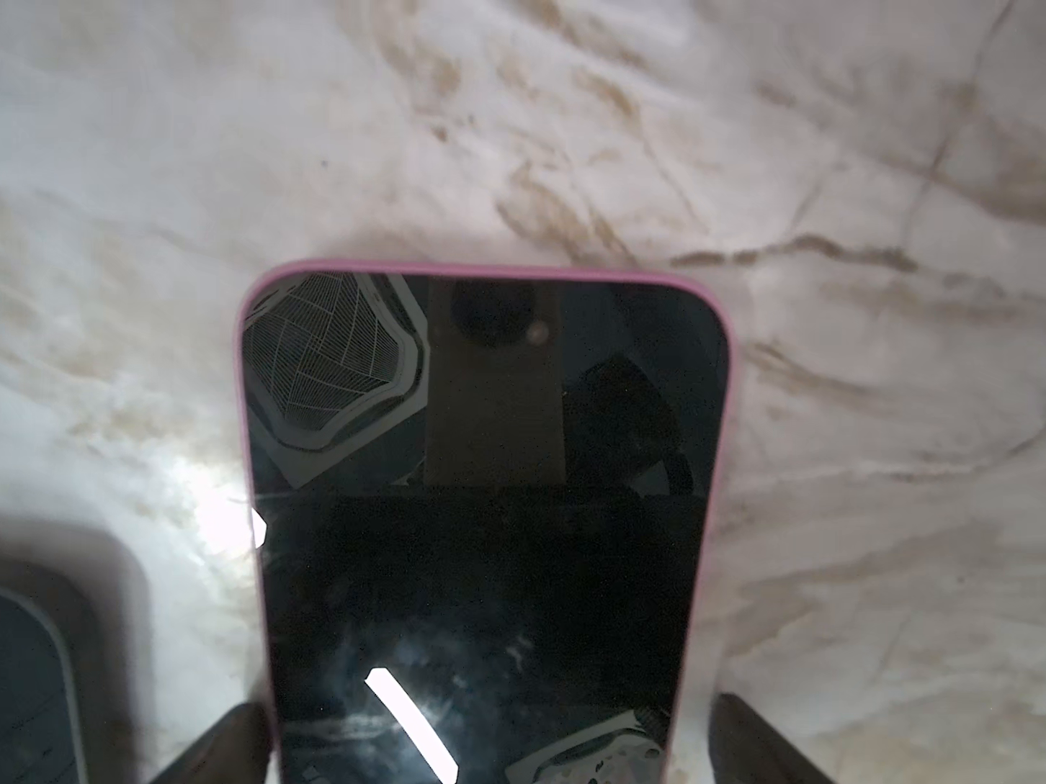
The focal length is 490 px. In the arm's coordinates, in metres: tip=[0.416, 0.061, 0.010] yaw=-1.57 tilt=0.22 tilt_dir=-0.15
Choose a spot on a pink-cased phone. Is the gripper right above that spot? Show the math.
Pink-cased phone: at (477, 448)
Going straight down, the gripper lands at: (488, 724)
Gap right in the image ≈ -0.002 m
Gap up in the image ≈ 0.053 m
Image right, in the arm's axes = (cos(yaw), sin(yaw)) = (cos(-1.57), sin(-1.57)) = (0.001, -1.000)
Image up, in the arm's axes = (-sin(yaw), cos(yaw)) = (1.000, 0.001)
Move = gap right × image right + gap up × image up = -0.002 × (0.001, -1.000) + 0.053 × (1.000, 0.001) = (0.053, 0.002) m
Goal = tip + move = (0.416, 0.061) + (0.053, 0.002) = (0.469, 0.063) m
Length of the move = √(0.053² + 0.002²) = 0.053 m
Lined up (within 0.02 m)? 0.053 ≥ 0.02, so no
